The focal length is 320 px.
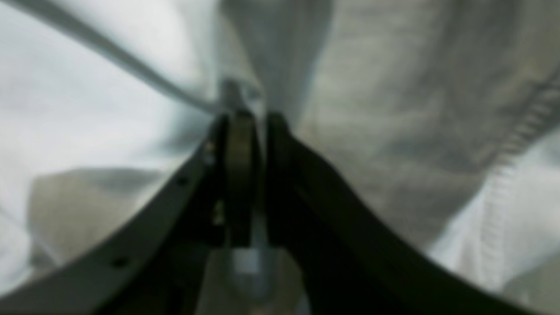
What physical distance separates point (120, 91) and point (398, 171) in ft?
0.367

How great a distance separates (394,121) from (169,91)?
87 mm

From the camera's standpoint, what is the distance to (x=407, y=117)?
124mm

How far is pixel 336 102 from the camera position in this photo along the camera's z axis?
12.1 cm

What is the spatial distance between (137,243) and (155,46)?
7.7 cm

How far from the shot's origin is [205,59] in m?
0.109

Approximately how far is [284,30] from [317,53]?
0.58 inches

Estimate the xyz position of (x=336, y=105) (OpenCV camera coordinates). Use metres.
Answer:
(0.021, -0.020, 0.121)

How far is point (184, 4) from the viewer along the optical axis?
0.104 m

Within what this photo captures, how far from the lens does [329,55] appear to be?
11.6cm

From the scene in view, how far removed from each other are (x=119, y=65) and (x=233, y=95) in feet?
0.146

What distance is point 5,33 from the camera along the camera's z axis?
10.7 centimetres

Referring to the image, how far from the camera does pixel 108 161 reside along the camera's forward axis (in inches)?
4.81

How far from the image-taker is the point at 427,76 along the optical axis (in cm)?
12.1

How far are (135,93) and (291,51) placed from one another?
0.061 meters

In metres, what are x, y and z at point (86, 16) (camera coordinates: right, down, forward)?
(-0.068, -0.050, 0.106)

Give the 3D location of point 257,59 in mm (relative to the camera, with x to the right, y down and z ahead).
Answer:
(-8, -34, 109)

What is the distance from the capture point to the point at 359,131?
123 mm
